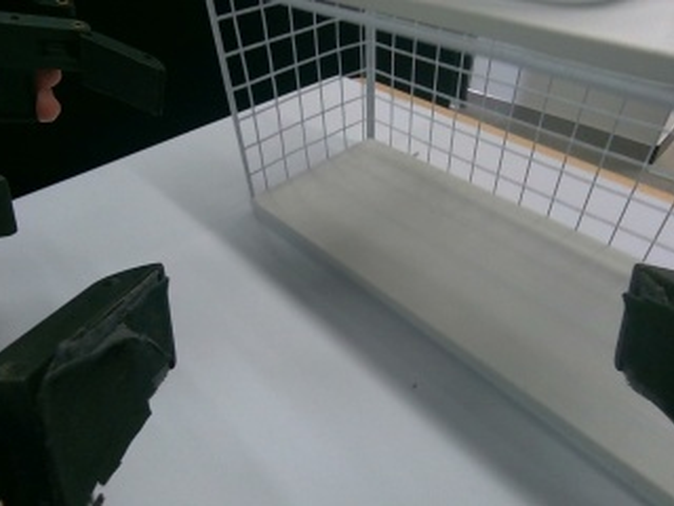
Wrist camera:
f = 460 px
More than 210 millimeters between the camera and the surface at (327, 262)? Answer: yep
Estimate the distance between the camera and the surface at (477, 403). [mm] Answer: About 271 millimeters.
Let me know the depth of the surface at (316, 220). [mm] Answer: Somewhere near 389 millimeters.
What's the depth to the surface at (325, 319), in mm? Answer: 329 millimeters, roughly.
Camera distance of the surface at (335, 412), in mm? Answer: The surface at (335, 412) sits about 276 millimeters away.
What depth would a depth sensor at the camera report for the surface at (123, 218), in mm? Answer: Somewhere near 437 millimeters.
